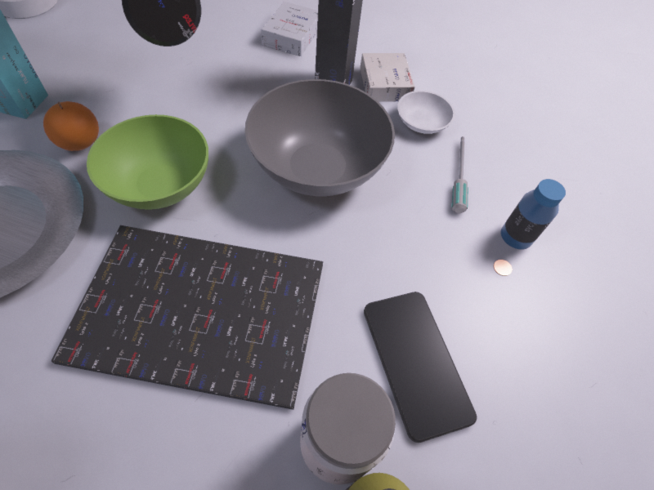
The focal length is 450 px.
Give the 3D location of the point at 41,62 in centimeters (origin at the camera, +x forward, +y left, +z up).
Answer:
(69.6, 43.8, 28.0)

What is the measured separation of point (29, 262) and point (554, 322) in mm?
591

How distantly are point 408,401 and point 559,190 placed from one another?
11.09 inches

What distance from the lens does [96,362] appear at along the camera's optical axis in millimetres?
451

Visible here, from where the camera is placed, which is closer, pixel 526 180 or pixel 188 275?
pixel 188 275

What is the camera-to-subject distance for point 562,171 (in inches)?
25.28

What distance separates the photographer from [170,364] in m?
0.454

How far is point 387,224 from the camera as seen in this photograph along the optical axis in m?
0.574

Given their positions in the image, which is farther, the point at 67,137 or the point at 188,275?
the point at 67,137

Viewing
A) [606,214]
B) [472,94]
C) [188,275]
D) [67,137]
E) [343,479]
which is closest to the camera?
[343,479]

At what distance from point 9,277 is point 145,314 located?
0.510 feet

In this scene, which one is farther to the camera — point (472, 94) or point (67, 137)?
point (472, 94)

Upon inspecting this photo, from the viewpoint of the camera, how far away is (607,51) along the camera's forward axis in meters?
0.806

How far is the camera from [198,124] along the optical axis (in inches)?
25.45

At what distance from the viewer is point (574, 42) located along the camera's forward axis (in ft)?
2.670

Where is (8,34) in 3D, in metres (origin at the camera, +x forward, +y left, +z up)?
(0.569, 0.399, 0.264)

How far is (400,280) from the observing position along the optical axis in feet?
1.746

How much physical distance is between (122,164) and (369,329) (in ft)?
1.228

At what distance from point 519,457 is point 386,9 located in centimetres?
75.5

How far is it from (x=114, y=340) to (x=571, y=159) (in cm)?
64.2

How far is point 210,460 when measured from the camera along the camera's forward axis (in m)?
0.419

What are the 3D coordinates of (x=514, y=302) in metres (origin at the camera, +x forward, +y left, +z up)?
(0.526, -0.217, -0.067)

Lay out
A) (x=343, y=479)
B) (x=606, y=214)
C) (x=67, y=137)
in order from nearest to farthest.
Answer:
(x=343, y=479) → (x=67, y=137) → (x=606, y=214)
